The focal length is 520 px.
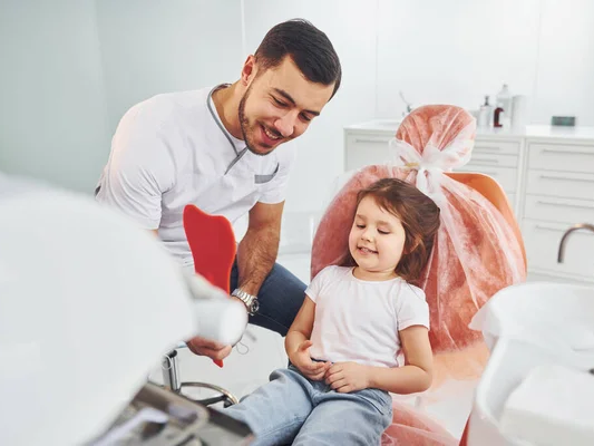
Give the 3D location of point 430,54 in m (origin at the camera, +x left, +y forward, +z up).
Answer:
(-0.76, 2.93, 0.96)

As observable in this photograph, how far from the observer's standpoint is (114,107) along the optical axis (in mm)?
816

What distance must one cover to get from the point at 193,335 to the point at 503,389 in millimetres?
324

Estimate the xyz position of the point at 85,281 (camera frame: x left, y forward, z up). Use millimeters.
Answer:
(87, 214, -24)

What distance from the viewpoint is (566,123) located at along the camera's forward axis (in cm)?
272

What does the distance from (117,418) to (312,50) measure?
752mm

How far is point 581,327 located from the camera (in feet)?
1.92

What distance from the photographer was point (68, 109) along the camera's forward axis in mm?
681

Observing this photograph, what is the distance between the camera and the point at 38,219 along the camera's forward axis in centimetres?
20

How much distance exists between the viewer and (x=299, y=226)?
9.23 ft

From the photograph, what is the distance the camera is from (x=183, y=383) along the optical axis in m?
1.49

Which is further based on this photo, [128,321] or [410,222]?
[410,222]

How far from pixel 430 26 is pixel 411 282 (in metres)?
2.16

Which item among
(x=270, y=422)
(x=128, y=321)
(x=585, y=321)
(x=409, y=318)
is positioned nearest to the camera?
(x=128, y=321)

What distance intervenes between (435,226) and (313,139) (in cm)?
176

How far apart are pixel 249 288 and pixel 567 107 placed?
2.32 m

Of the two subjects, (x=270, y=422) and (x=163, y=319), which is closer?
(x=163, y=319)

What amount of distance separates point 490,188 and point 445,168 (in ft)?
0.43

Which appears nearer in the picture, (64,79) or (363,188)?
(64,79)

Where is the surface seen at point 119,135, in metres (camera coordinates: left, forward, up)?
(0.29, 0.85, 0.14)

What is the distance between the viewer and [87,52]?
0.70 m

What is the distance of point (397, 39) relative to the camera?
2852mm

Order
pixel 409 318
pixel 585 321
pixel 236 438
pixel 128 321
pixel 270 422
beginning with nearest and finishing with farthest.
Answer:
1. pixel 128 321
2. pixel 236 438
3. pixel 585 321
4. pixel 270 422
5. pixel 409 318
